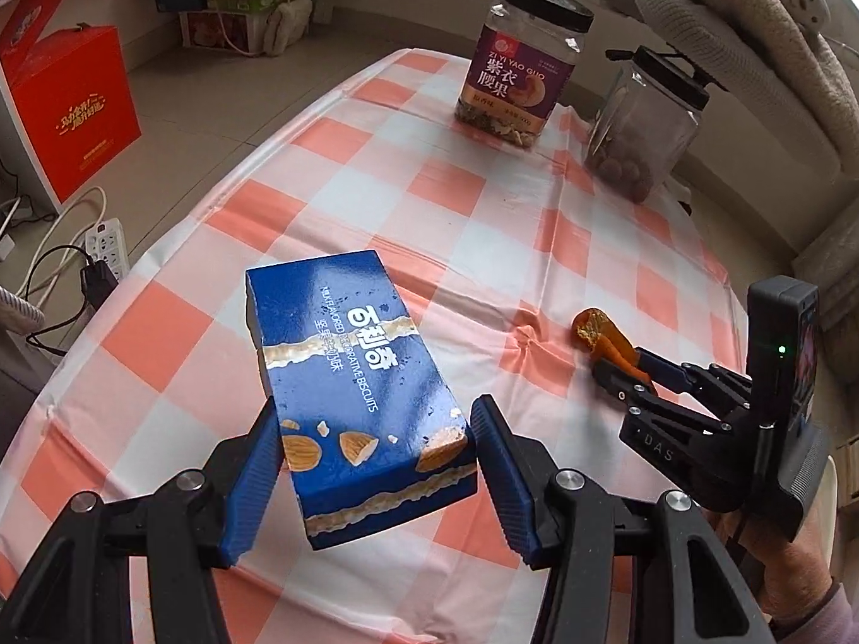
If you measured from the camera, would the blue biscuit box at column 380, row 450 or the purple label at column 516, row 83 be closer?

the blue biscuit box

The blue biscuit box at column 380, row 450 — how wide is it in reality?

5.2 centimeters

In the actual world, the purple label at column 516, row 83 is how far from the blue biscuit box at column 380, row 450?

35.7 centimeters

